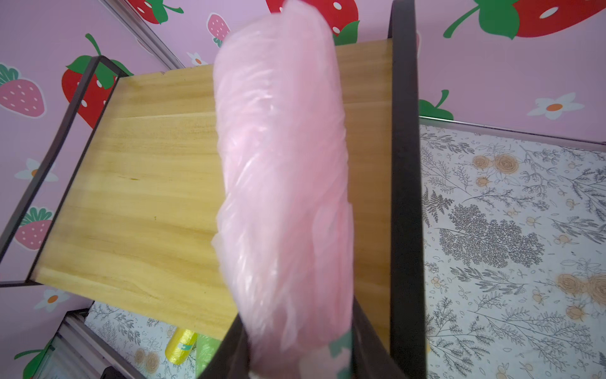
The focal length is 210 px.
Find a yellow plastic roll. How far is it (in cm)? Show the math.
Location: (181, 342)
Opposite edges: (170, 340), (190, 351)
Size in the image = √((190 − 170)² + (351 − 340)²) = 23 px
Actual size ≈ 4.8 cm
Depth = focal length × actual size / size in the image = 210 × 4.8 / 23 = 43.8 cm
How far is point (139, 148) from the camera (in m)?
0.188
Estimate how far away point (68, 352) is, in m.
0.546
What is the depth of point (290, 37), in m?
0.078
